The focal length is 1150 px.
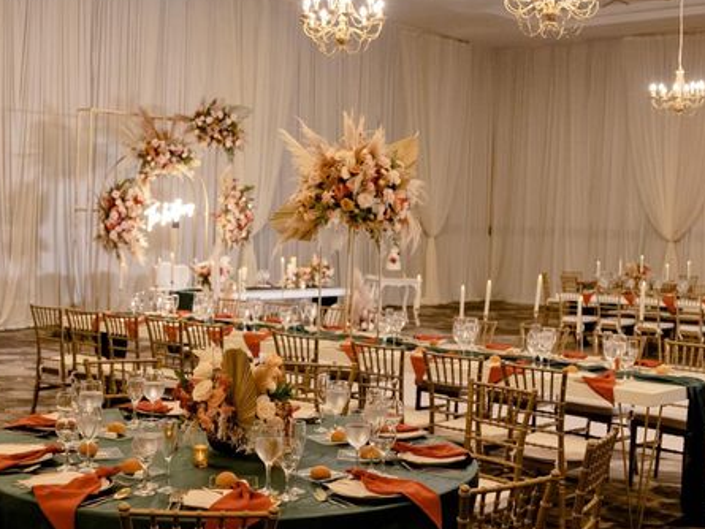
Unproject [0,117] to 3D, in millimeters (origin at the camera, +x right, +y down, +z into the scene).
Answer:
(-4059, -1689, 13300)

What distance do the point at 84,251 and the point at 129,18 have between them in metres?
2.99

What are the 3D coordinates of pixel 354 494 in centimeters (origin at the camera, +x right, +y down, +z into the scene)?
(0, 69, 343)

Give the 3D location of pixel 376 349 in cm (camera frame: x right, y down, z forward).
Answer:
(14, 49, 657)

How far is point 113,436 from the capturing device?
4.15 meters

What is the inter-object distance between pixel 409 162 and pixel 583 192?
14129mm

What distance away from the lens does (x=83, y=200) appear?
14236mm

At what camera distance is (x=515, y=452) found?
4.30 meters

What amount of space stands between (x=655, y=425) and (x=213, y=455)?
3.52 meters

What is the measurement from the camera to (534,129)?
67.9 feet

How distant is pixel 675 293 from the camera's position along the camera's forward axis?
44.8ft

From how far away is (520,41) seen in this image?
2008cm

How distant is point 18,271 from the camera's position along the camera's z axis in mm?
13594

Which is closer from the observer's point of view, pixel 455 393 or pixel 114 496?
pixel 114 496

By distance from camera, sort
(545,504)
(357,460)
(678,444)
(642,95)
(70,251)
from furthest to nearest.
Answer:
(642,95)
(70,251)
(678,444)
(357,460)
(545,504)

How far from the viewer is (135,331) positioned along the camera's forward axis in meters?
7.90

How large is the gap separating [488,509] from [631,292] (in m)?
8.53

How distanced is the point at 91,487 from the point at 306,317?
16.3ft

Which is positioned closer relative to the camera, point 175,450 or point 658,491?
point 175,450

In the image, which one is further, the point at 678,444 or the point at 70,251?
the point at 70,251

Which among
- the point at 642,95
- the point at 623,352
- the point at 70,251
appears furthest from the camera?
the point at 642,95

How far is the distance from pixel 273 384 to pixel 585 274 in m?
16.7

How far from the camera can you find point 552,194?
20.5 metres
